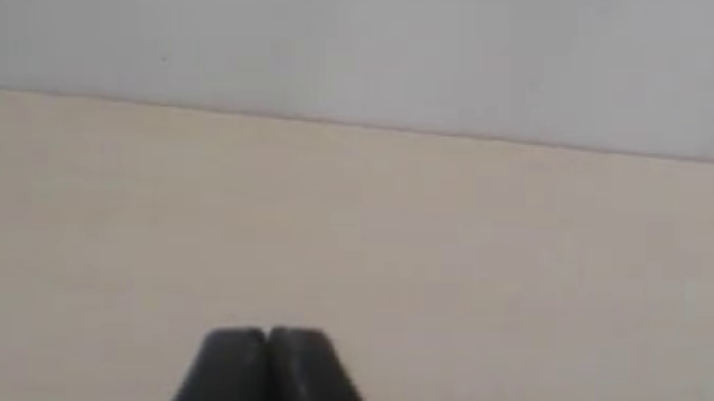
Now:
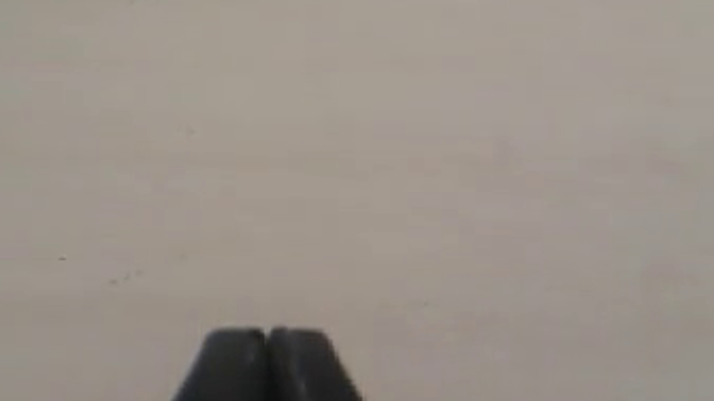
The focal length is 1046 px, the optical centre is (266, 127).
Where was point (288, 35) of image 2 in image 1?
[289, 262]
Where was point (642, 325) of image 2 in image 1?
out of view
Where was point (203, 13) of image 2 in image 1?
[210, 237]
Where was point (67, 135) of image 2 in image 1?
[76, 361]
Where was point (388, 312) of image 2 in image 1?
out of view
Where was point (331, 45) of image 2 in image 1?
[328, 275]
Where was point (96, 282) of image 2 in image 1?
out of view
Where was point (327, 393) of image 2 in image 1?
on the gripper
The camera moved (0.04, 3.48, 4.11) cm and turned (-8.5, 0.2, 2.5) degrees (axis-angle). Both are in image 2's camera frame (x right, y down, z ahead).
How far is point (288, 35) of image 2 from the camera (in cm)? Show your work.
Match in image 1: (289, 262)
Lens distortion: small
Corrected for the turn = (289, 262) rotated by (8.5, -0.2, -2.5) degrees = (288, 105)
Disparity in y = 105 − 35 = 70 px
Pixels from centre = 105 − 127 = -22 px
Depth = (focal length × move down − pixels from centre × move ahead) ÷ disparity = (1046 × 3.48 − (-22) × 4.11) ÷ 70 = (3640.08 − (-90.42)) ÷ 70 = 3730.5 ÷ 70 = 53.3 cm
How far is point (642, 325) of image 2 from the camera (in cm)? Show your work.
Match in image 1: out of view, so can't triangulate
Depth ≈ 38.3 cm
